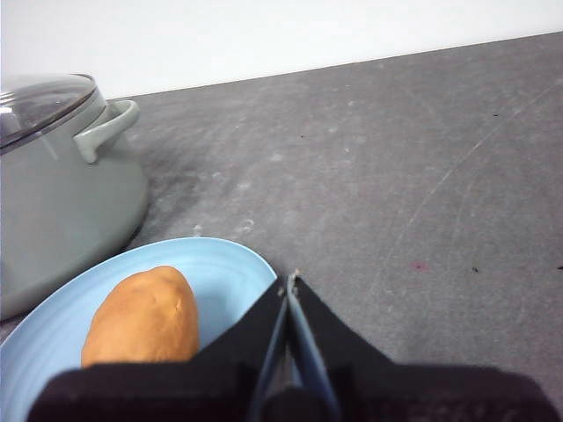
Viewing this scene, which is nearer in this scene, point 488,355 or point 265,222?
point 488,355

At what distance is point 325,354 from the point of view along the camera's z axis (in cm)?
8.2

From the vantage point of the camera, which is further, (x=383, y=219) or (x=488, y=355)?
(x=383, y=219)

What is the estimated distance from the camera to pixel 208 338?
0.882ft

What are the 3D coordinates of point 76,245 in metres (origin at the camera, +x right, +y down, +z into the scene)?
(-0.169, 0.029, 0.319)

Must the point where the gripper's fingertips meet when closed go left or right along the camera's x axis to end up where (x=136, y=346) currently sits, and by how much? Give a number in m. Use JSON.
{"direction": "left", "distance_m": 0.080}

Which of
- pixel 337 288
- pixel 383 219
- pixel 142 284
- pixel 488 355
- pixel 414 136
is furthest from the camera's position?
pixel 414 136

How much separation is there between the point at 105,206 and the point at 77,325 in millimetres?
98

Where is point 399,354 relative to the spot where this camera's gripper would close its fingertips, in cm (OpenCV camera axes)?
(6.5, 6.0, 10.0)

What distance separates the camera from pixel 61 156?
302 millimetres

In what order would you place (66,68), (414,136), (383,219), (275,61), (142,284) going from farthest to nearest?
1. (66,68)
2. (275,61)
3. (414,136)
4. (383,219)
5. (142,284)

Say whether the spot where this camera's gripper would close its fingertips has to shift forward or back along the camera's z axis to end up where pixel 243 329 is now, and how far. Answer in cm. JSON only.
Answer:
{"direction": "back", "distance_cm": 4.1}

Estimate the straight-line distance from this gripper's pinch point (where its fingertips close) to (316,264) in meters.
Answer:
0.18

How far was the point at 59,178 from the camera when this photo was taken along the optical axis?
30.3 centimetres

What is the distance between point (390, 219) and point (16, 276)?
0.29 m

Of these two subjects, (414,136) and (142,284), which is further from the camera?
(414,136)

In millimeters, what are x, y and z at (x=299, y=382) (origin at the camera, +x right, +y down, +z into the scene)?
(3, 43, 100)

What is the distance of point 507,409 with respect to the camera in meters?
0.05

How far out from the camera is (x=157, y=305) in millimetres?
229

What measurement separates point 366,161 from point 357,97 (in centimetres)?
19.0

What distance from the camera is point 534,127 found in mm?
406

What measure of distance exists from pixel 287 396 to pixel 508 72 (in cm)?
58.4

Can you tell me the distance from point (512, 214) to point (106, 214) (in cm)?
33.0

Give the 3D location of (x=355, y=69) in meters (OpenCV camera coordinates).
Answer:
(0.116, -0.241, 0.685)

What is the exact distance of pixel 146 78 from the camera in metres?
0.82

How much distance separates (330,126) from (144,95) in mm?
497

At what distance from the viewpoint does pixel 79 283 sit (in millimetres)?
315
